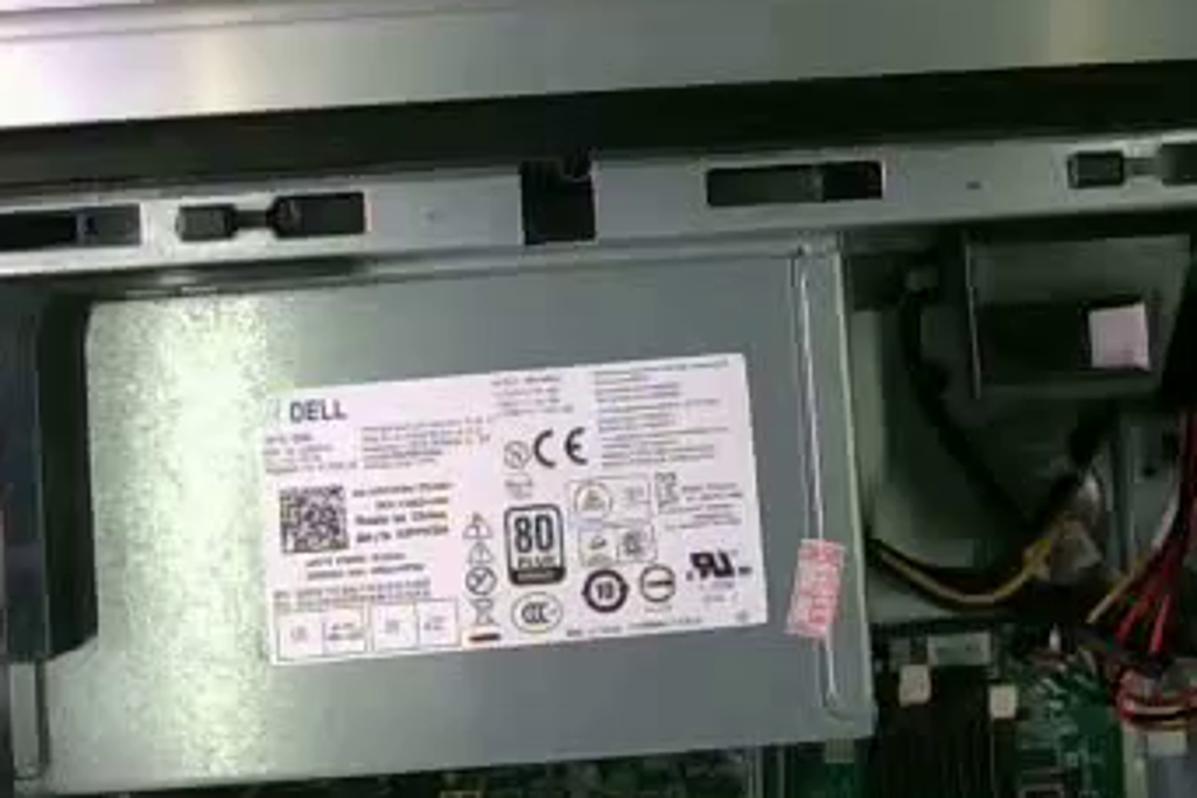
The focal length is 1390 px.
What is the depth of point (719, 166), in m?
0.210
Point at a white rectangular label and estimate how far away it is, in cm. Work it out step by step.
Position in the image: (544, 505)
Edges: (268, 529), (753, 489)
Apparent span = √((753 - 268)² + (529 - 489)²) = 487 px
Physical span ≈ 7.6 cm
Depth = focal length · physical span / apparent span = 1390 · 7.6 / 487 = 21.7 cm
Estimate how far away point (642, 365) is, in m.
0.217
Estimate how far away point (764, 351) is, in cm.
21.8
